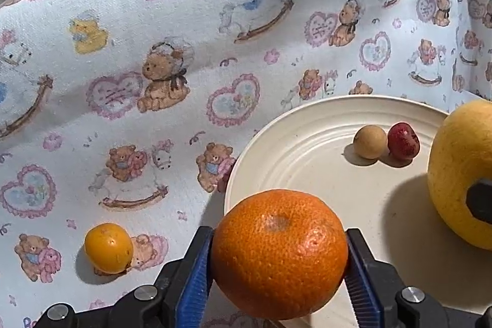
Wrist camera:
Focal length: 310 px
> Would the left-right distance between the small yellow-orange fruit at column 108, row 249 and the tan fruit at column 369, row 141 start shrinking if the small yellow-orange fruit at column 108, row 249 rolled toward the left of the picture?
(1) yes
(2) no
(2)
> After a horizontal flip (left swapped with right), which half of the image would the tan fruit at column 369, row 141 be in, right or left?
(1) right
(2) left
(2)
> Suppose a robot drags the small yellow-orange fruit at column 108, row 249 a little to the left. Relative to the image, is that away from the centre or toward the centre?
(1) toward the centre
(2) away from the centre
(2)
